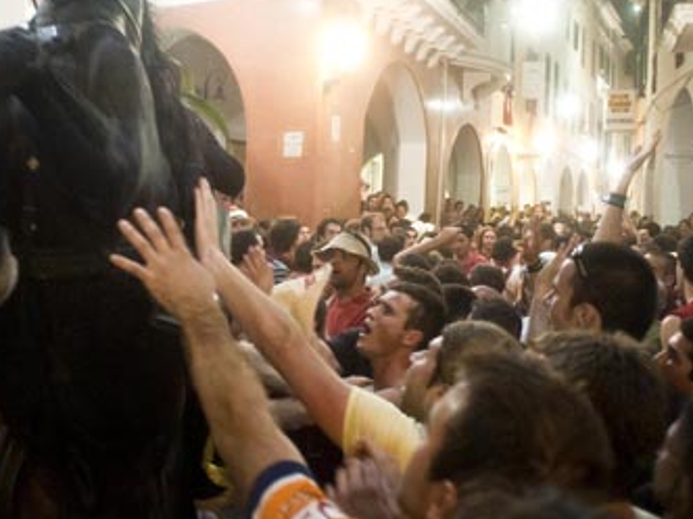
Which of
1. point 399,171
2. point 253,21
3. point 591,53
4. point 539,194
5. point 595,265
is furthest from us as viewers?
point 591,53

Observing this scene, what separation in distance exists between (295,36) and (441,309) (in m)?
10.9

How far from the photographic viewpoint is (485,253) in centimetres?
1185

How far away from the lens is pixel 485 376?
1.78 metres

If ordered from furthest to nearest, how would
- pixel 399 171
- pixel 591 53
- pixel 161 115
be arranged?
pixel 591 53 > pixel 399 171 > pixel 161 115

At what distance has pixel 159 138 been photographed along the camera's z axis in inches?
128

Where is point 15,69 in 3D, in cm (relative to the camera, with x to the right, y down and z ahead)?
(-89, -51, 256)

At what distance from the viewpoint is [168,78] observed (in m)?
3.42

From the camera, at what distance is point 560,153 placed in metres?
34.1

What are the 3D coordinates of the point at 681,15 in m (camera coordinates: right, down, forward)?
(5.76, -4.24, 17.18)

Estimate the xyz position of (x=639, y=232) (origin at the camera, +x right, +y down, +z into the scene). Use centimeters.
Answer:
(354, -34, 1217)

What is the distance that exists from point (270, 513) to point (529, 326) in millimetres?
4483

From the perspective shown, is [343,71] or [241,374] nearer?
[241,374]

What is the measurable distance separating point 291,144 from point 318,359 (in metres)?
12.4

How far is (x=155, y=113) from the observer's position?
129 inches

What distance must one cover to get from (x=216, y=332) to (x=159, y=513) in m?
1.28

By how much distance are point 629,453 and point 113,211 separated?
1.54m

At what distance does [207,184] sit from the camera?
343 cm

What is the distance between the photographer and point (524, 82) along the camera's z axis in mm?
28240

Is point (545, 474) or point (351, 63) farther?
point (351, 63)

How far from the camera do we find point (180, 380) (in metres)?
3.09

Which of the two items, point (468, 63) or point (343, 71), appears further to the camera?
point (468, 63)

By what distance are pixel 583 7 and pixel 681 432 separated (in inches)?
1593
